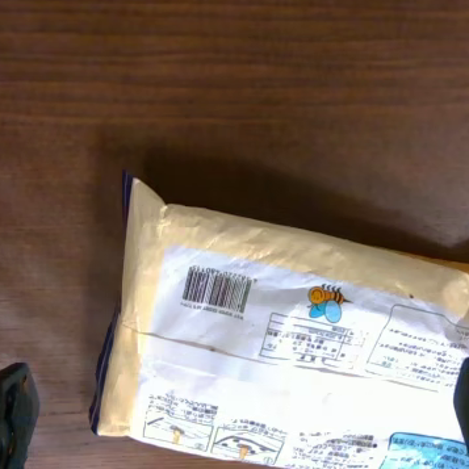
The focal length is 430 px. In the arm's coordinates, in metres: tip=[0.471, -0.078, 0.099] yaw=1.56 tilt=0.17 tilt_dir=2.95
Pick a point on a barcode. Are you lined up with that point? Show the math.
Barcode: at (214, 287)
Where the gripper would land: (242, 268)
Error right in the picture ≈ -0.011 m
Error up in the picture ≈ -0.008 m
Picture right, in the arm's axes = (cos(yaw), sin(yaw)) = (cos(1.56), sin(1.56)) = (0.011, 1.000)
Picture up, in the arm's axes = (-sin(yaw), cos(yaw)) = (-1.000, 0.011)
Move = error right × picture right + error up × picture up = -0.011 × (0.011, 1.000) + (-0.008) × (-1.000, 0.011) = (0.008, -0.011) m
Goal = tip + move = (0.471, -0.078) + (0.008, -0.011) = (0.479, -0.089) m
Distance to move = √(0.008² + (-0.011)²) = 0.014 m
Lined up (within 0.02 m)? 0.014 < 0.02, so yes
